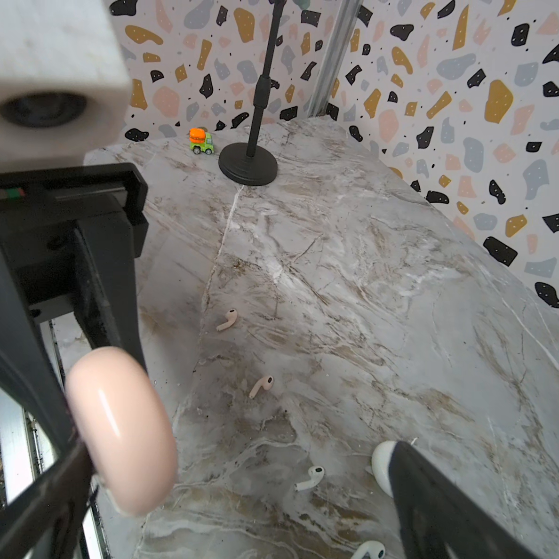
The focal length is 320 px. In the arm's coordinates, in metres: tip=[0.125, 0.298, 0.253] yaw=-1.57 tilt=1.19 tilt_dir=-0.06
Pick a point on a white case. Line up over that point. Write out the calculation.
White case: at (379, 459)
Spot straight below the gripper: (198, 535)
Gap right in the image ≈ 0.178 m
Gap up in the image ≈ 0.056 m
Image right, in the arm's axes = (cos(yaw), sin(yaw)) = (cos(-1.57), sin(-1.57)) = (0.001, -1.000)
Image up, in the arm's axes = (-sin(yaw), cos(yaw)) = (1.000, 0.001)
Move = gap right × image right + gap up × image up = 0.178 × (0.001, -1.000) + 0.056 × (1.000, 0.001) = (0.056, -0.178) m
Goal = tip + move = (0.125, 0.298) + (0.056, -0.178) = (0.181, 0.120) m
Distance to move = √(0.056² + (-0.178)²) = 0.187 m
Already lined up (within 0.02 m)? 0.187 ≥ 0.02, so no
